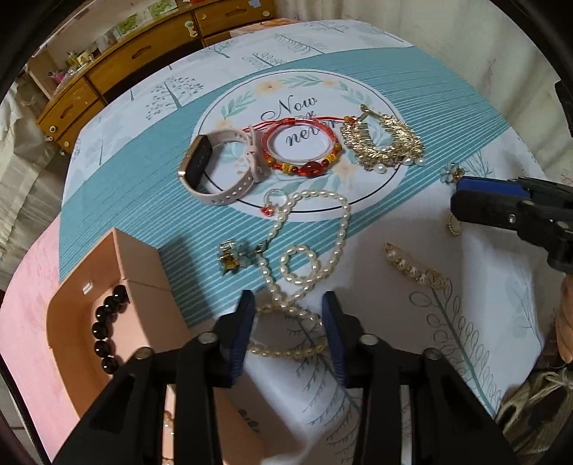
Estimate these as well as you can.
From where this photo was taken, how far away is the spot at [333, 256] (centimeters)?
13.7
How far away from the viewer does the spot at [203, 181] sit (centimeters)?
16.4
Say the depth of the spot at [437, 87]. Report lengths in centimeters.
19.0
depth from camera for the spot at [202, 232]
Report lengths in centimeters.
15.0
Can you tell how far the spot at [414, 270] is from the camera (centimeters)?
12.7
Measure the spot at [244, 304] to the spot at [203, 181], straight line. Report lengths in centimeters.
11.0
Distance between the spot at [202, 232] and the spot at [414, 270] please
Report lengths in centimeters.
14.9
